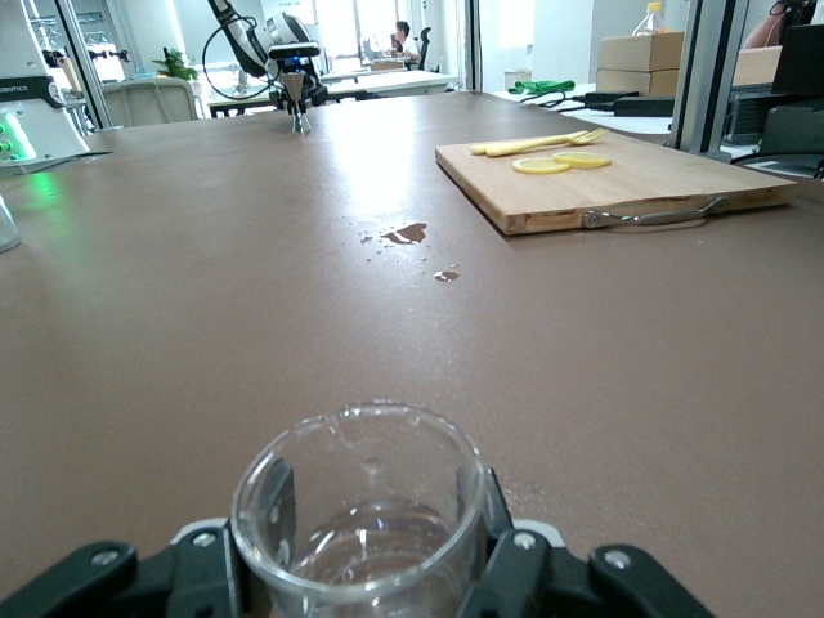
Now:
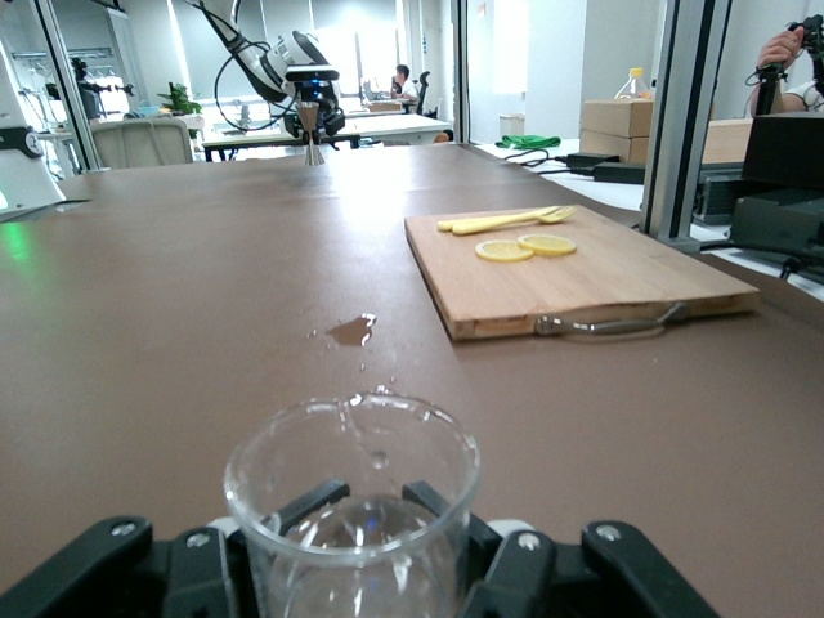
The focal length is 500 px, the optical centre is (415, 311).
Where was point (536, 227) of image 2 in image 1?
[567, 148]
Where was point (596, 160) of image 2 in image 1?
[615, 96]
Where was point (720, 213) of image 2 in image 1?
[748, 132]
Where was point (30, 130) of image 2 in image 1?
[51, 80]
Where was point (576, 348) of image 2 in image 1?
[623, 237]
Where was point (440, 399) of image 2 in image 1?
[503, 277]
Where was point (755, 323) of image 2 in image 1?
[792, 213]
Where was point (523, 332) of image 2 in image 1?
[571, 226]
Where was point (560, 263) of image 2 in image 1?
[598, 172]
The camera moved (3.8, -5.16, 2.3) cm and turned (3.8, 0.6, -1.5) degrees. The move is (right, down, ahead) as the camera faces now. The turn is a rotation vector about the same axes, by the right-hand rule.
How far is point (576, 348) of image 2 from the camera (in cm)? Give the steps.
Same point in image 1: (623, 237)
Lens distortion: small
Without the rotation = (623, 237) rotated by (-3.8, -0.6, 1.5) degrees = (617, 276)
Shift in y = 276 - 348 = -72 px
Pixels from centre = 276 - 311 = -35 px
Depth = (focal length × move down - pixels from centre × move ahead) / shift = (500 × (-5.16) - (-35) × 2.3) / (-72) = (-2580 - (-80.5)) / (-72) = -2499.5 / (-72) = 34.7 cm
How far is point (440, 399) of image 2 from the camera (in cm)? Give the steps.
Same point in image 1: (503, 277)
Lens distortion: small
Without the rotation = (503, 277) rotated by (-3.8, -0.6, 1.5) degrees = (498, 312)
Shift in y = 312 - 399 = -87 px
Pixels from centre = 312 - 311 = 1 px
Depth = (focal length × move down - pixels from centre × move ahead) / shift = (500 × (-5.16) - 1 × 2.3) / (-87) = (-2580 - 2.3) / (-87) = -2582.3 / (-87) = 29.7 cm
